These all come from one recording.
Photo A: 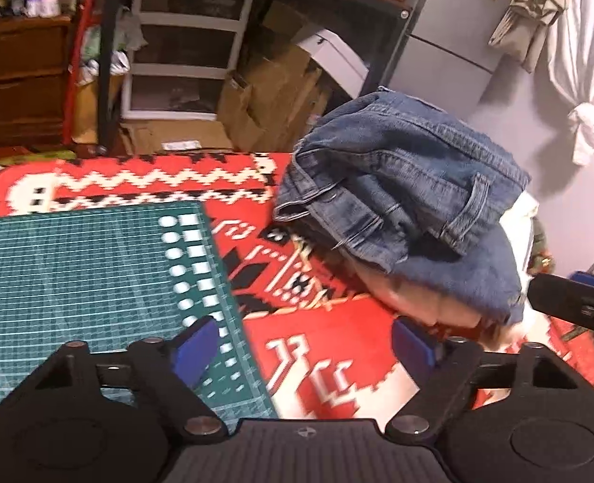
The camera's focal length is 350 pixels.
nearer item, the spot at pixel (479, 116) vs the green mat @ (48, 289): The green mat @ (48, 289)
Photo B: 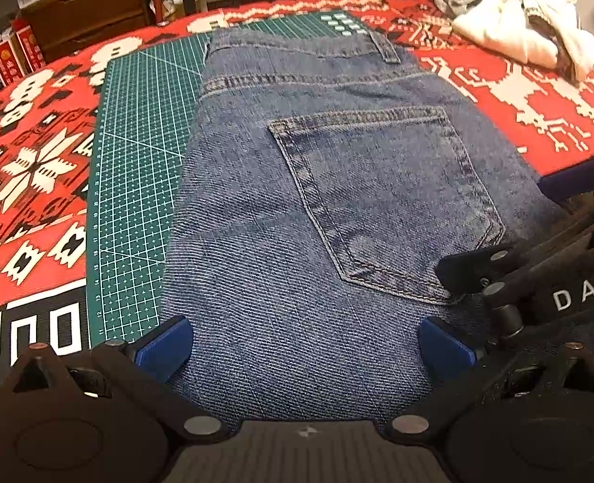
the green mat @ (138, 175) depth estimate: 218mm
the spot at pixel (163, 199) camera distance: 205mm
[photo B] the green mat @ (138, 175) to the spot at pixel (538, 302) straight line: 230mm
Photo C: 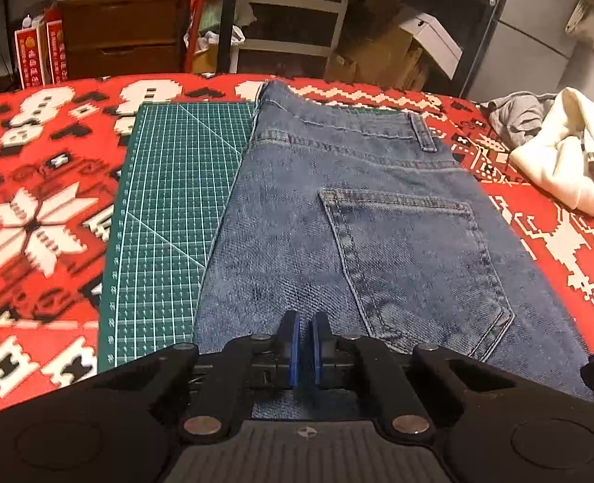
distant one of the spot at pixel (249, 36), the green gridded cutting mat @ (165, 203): The spot at pixel (249, 36)
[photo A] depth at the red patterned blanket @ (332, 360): 247mm
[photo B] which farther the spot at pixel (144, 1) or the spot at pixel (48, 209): The spot at pixel (144, 1)
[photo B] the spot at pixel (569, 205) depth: 176mm
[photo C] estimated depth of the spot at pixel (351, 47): 1325mm
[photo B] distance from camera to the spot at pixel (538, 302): 79mm
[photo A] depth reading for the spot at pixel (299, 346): 250mm
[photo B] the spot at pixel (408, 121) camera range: 207mm
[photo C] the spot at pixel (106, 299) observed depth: 166mm
